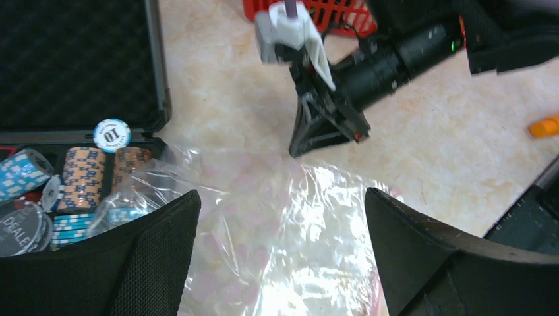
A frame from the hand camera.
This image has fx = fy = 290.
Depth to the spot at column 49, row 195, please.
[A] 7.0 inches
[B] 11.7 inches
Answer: B
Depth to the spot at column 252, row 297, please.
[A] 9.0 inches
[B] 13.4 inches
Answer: B
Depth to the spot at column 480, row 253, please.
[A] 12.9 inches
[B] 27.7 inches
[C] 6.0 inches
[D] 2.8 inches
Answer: D
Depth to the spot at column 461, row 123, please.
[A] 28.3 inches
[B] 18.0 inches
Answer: B
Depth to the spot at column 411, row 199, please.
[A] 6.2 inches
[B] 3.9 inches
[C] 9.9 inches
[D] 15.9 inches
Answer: D
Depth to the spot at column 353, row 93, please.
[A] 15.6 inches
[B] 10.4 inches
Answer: B
